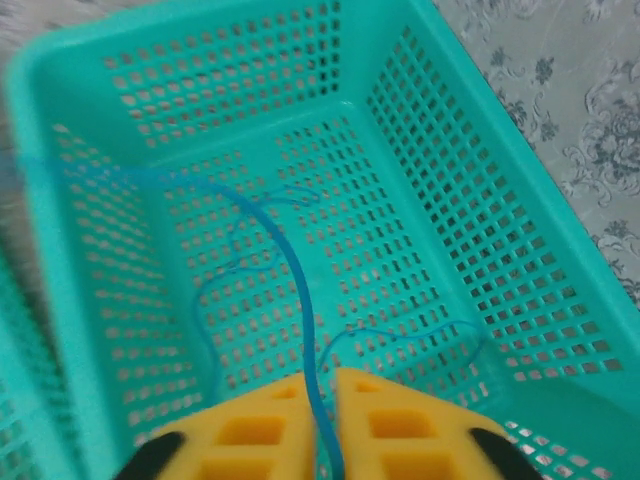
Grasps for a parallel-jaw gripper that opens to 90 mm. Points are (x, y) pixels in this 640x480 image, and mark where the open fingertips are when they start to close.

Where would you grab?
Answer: [[267, 260], [304, 244]]

